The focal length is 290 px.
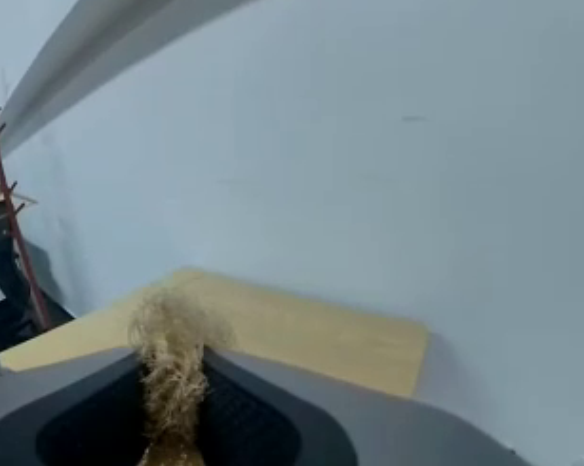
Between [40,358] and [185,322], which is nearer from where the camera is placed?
[185,322]

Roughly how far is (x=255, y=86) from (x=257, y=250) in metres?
0.347

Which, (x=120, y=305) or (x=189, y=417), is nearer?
(x=189, y=417)

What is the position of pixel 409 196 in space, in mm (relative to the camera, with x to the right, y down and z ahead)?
(190, -54, 480)

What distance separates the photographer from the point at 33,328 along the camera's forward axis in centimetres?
118.4

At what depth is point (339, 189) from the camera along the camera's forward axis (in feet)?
1.726

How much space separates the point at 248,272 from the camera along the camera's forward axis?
68.8 cm

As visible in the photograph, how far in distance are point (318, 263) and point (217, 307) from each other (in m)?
0.223

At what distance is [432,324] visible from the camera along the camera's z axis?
1.745ft

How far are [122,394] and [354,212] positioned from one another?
489 mm

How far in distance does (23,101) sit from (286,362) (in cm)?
159.1

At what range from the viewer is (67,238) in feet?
4.000

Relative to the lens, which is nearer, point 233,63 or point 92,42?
point 233,63

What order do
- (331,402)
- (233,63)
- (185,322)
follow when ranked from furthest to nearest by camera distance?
1. (233,63)
2. (185,322)
3. (331,402)

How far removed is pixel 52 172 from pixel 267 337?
1360mm

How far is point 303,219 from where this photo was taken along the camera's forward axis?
57.8cm

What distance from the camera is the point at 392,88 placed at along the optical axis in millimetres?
429

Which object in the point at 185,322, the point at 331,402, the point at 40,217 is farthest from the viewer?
the point at 40,217

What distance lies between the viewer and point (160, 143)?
674mm

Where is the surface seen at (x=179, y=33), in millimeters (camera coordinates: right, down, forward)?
(-220, -456, 527)

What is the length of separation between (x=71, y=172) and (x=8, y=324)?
1.010 metres

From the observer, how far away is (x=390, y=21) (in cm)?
38.8

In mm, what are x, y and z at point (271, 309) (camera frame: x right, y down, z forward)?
(-37, 153, 587)
